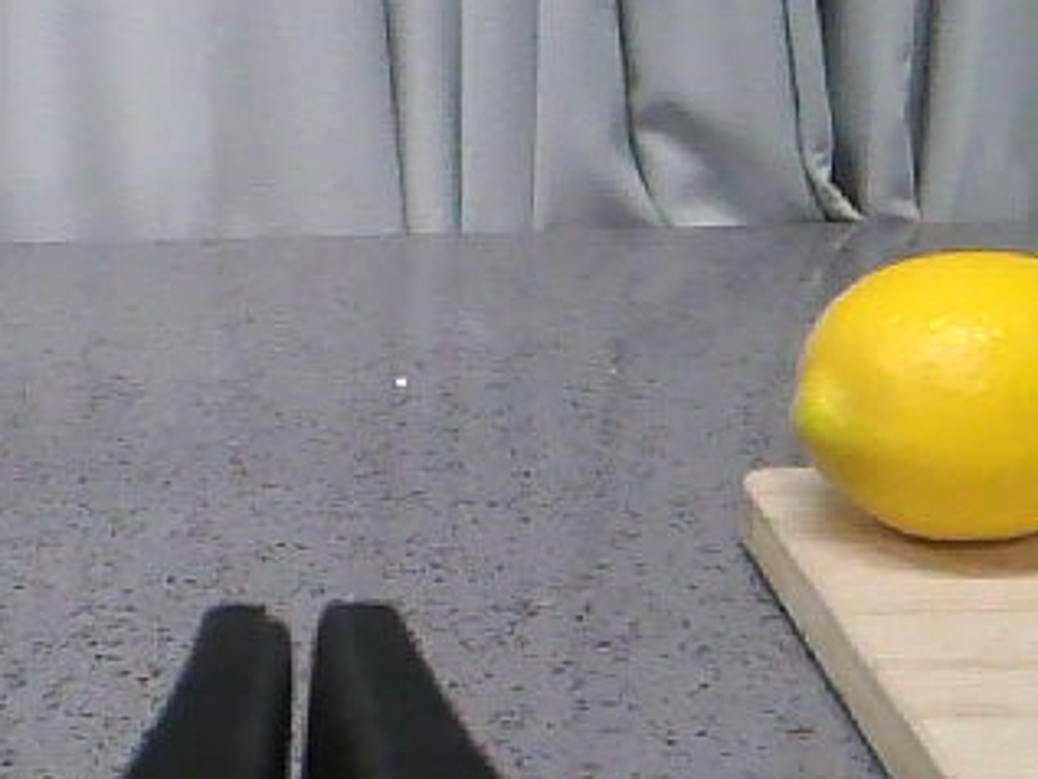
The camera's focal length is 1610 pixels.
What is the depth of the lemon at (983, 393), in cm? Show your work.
True size ≈ 6.6 cm
Opposite edges: (983, 250), (983, 541)
Size in the image = 541 − 250 = 291 px
Depth = focal length × true size / size in the image = 1610 × 6.6 / 291 = 36.5 cm
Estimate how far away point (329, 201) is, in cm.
73.5
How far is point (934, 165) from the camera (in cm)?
73.7
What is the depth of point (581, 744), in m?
0.328
